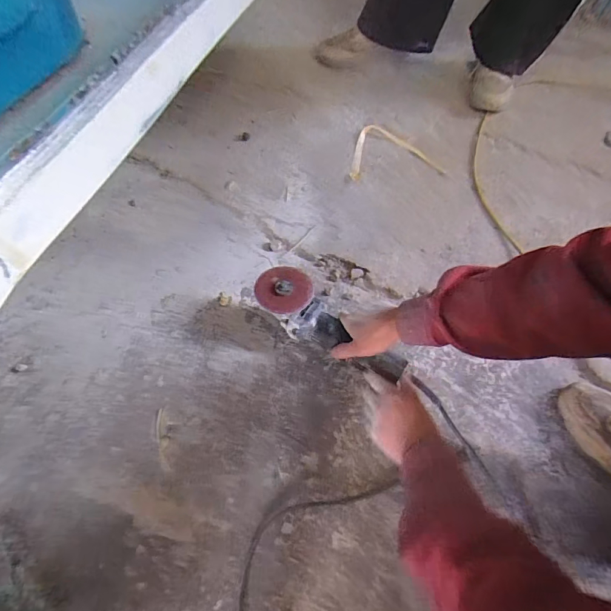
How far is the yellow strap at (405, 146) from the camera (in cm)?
93.6
